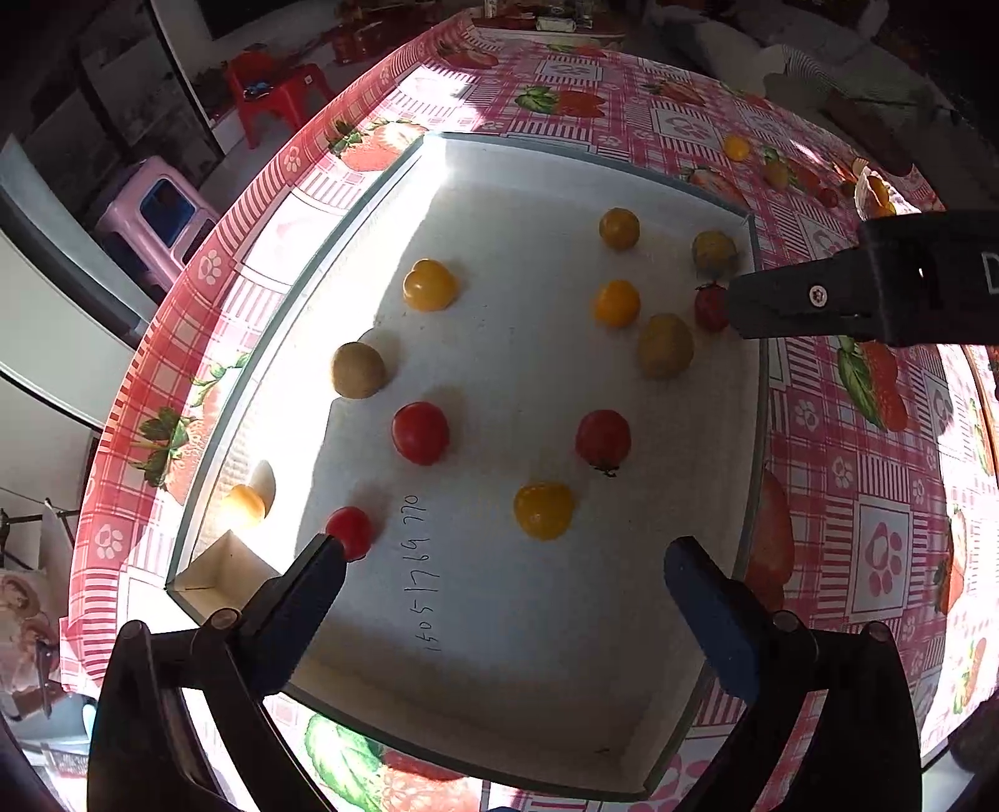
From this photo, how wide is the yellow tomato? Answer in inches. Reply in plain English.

0.9 in, roughly.

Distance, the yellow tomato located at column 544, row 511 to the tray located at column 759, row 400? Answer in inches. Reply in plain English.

They're about 3.8 in apart.

